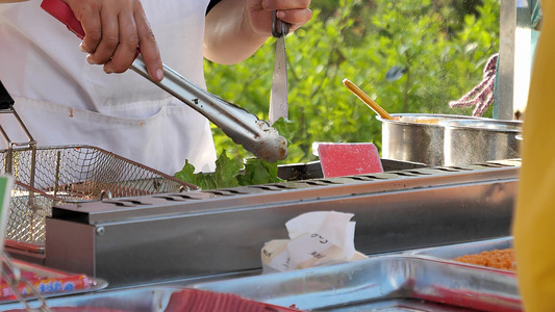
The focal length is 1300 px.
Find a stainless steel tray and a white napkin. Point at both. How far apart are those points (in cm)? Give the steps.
Stainless steel tray: pixel (462, 249), depth ≈ 163.3 cm
White napkin: pixel (312, 242), depth ≈ 154.7 cm
Offset across the image ≈ 19.0 cm
Depth offset = 163.3 − 154.7 = 8.6 cm
Distance = √(offset across the image² + depth offset²) = √(19.0² + 8.6²) = 20.9 cm
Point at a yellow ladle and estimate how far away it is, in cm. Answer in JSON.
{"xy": [367, 99], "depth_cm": 259.3}
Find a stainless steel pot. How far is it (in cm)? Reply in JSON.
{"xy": [414, 137], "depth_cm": 231.4}
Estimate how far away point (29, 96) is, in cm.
214.2
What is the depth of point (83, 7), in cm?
183.0
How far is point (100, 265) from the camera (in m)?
1.51
